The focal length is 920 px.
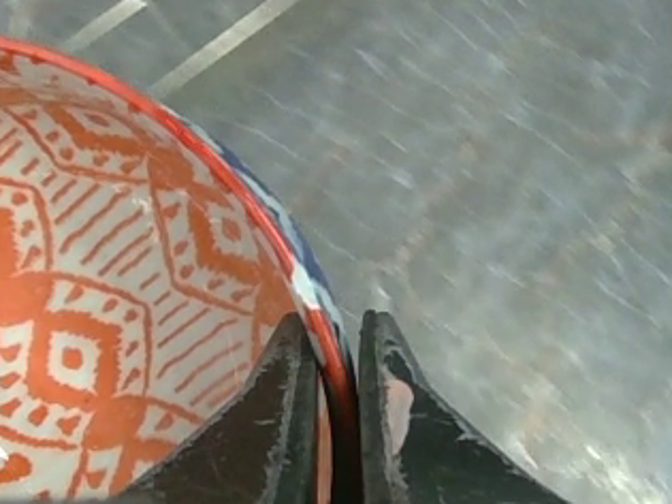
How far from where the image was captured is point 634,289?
0.31m

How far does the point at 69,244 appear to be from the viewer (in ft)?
0.59

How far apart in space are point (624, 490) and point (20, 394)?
0.636ft

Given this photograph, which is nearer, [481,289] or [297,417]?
[297,417]

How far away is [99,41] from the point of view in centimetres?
31.3

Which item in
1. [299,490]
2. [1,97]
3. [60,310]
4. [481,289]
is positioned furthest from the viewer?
[481,289]

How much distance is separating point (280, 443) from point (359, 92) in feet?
0.78

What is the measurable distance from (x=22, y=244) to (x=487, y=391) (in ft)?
0.55

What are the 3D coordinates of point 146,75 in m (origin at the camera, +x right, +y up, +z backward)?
(-0.064, 0.060, -0.312)

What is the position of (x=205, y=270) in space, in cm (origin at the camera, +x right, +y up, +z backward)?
(-2.5, -0.3, -17.8)

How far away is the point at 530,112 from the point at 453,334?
3.24 inches

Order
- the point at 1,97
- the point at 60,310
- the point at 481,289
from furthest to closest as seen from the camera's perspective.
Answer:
1. the point at 481,289
2. the point at 60,310
3. the point at 1,97

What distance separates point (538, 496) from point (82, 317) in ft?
0.41

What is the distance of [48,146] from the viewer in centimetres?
17.0

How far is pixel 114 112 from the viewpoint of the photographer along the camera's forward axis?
0.512 feet

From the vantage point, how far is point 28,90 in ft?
0.51

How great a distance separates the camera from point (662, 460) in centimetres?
29.6

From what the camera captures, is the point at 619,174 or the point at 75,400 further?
the point at 619,174

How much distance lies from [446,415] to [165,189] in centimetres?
9.0

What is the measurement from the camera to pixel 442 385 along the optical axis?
297mm

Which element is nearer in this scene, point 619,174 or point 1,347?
point 1,347

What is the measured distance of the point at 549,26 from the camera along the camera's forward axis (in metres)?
0.33

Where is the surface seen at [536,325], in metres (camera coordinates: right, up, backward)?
(0.066, -0.024, -0.302)
